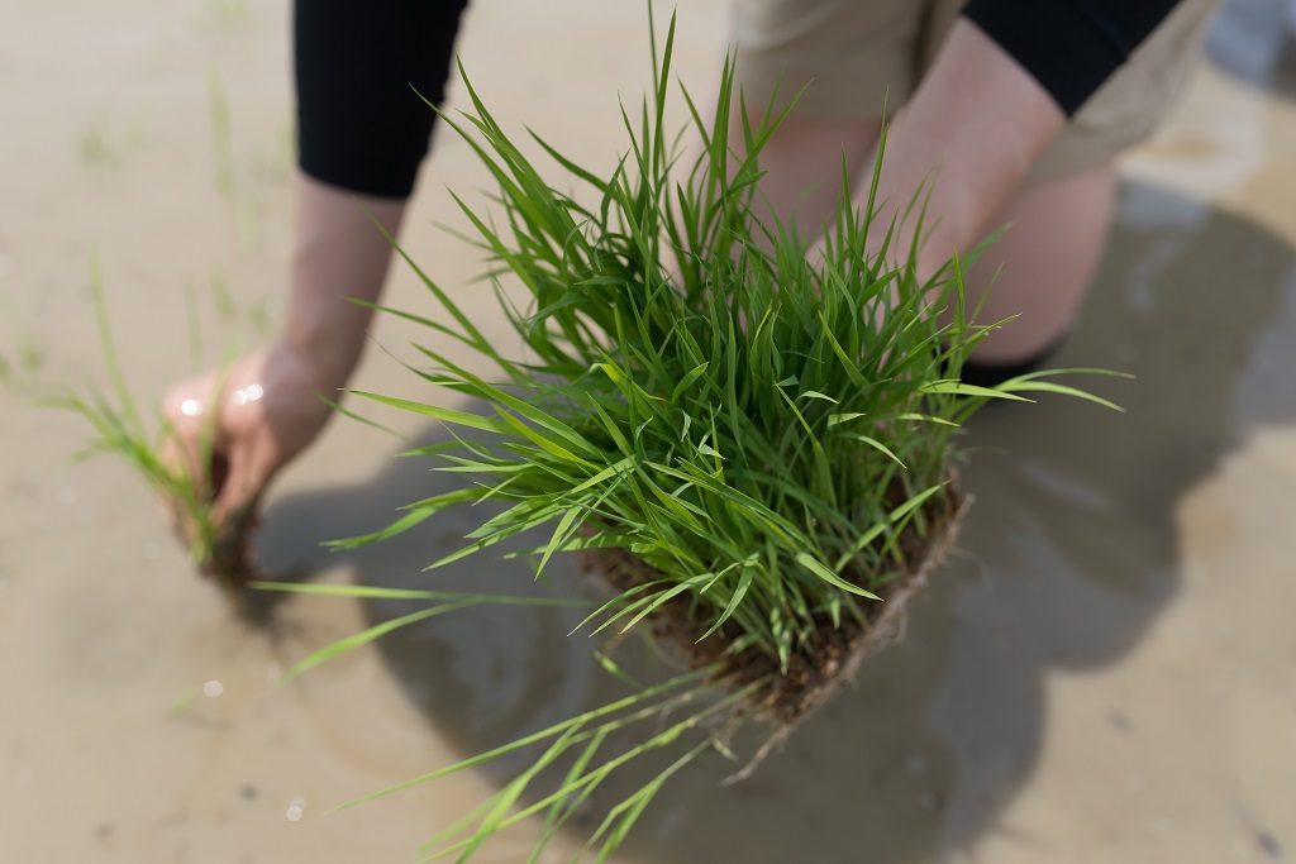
Camera-to-bundle of rice seedlings at column 158, row 467 range?
(A) 40cm (B) 63cm (C) 99cm
=> C
The length of the bundle of rice seedlings at column 158, row 467 is what?
(A) 31cm (B) 49cm (C) 76cm (D) 20cm
=> D
